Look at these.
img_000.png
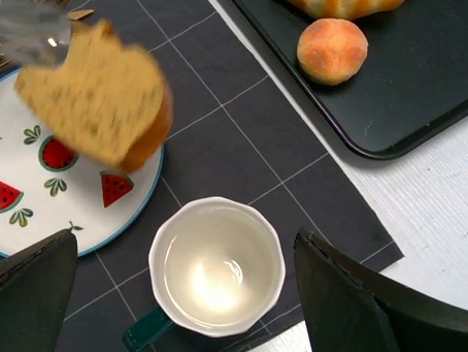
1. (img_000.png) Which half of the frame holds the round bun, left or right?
Right
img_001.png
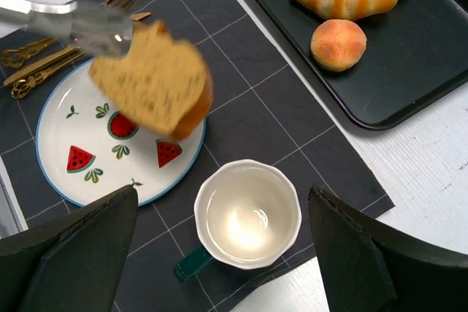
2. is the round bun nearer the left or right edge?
Right
